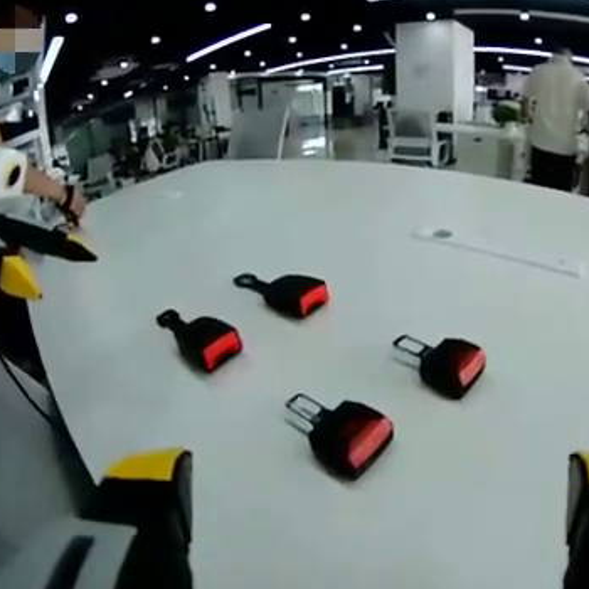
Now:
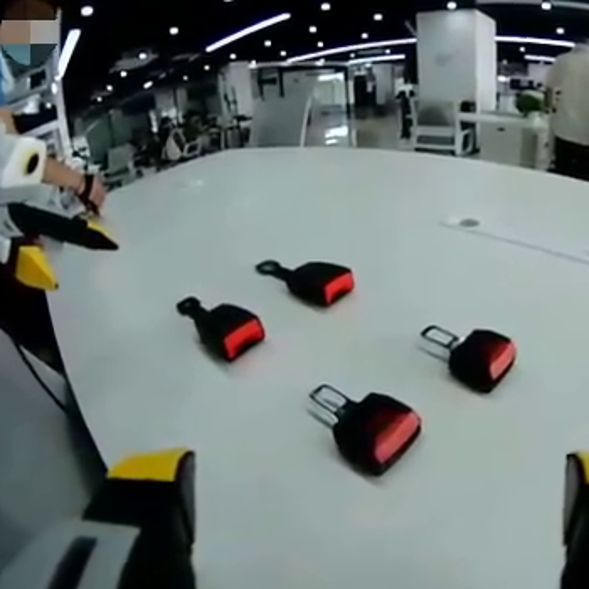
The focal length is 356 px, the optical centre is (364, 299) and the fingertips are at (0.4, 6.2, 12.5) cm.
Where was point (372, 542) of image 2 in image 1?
[350, 545]
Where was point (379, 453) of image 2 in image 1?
[353, 458]
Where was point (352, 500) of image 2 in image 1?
[331, 506]
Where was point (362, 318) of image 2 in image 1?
[337, 329]
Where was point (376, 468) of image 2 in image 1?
[351, 473]
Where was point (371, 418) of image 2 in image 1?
[344, 424]
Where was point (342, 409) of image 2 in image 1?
[317, 417]
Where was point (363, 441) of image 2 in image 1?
[337, 446]
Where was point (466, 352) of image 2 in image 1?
[437, 360]
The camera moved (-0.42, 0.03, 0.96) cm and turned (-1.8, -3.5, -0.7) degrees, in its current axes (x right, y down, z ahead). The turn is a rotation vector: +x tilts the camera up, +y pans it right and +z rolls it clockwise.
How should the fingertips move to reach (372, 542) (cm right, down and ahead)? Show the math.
Match in image 1: (350, 545)
Lens distortion: too large to triangulate
Estimated depth ≈ 17.7 cm
Right of the camera ≈ 0.5 cm
Down from the camera ≈ 14.6 cm
From the fingertips = (right, down, depth) − fingertips = (0.5, 14.6, 17.7) − (0.4, 6.2, 12.5) = (0.1, 8.4, 5.2) cm
Between the fingers? no
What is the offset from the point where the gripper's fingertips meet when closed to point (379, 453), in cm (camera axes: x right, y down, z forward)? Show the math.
Match in image 1: (353, 458)
Lens distortion: small
Corrected for the turn = (353, 458) rotated by (1.8, 3.5, 0.7) degrees = (373, 445)
Shift in y = 445 − 453 = -8 px, too small to triangulate
Estimated depth ≈ 21.1 cm
Right of the camera ≈ 1.0 cm
Down from the camera ≈ 9.8 cm
From the fingertips = (right, down, depth) − fingertips = (1.0, 9.8, 21.1) − (0.4, 6.2, 12.5) = (0.6, 3.6, 8.6) cm
Between the fingers? no
